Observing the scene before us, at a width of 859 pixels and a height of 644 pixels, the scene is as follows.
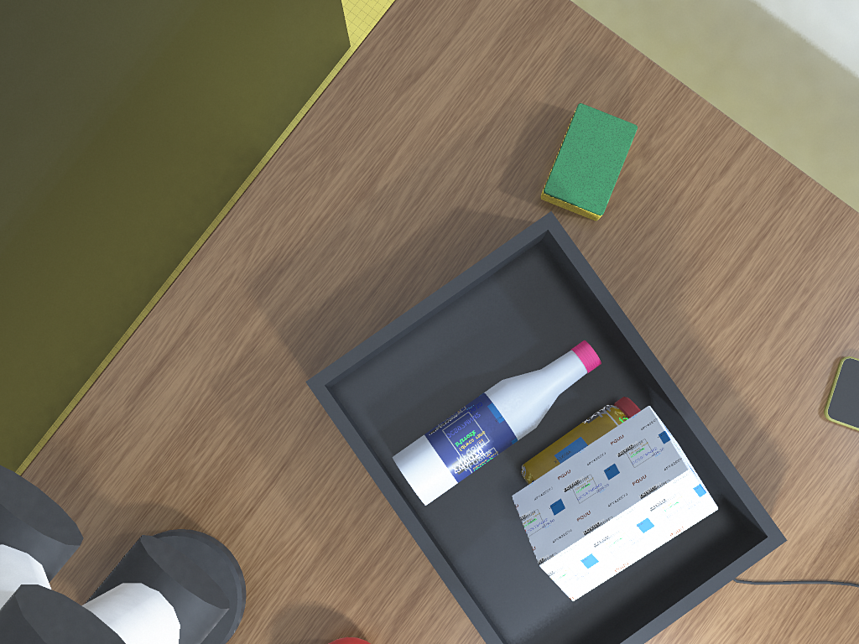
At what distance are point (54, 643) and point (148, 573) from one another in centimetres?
31.8

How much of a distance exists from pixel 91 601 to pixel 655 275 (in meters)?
0.660

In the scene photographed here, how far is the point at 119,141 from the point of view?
151.0 centimetres

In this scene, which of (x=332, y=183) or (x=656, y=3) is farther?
(x=656, y=3)

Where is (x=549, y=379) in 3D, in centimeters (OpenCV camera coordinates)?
(12.2, 5.8, 118.3)

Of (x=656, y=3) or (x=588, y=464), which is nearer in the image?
(x=588, y=464)

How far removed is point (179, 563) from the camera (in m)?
1.074

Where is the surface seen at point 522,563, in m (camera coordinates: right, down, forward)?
(0.097, 0.252, 1.213)

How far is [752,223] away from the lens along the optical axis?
1247 millimetres

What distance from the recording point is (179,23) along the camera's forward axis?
142.9 cm

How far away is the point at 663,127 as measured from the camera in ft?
4.120

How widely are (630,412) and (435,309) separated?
221 mm

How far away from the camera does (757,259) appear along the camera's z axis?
1.244 meters

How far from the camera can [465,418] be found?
3.849ft

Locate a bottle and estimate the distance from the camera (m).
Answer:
[489,424], 1.165 m

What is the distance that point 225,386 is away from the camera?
4.039ft

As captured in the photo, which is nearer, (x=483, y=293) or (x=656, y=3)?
(x=483, y=293)

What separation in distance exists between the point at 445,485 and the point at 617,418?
185 mm
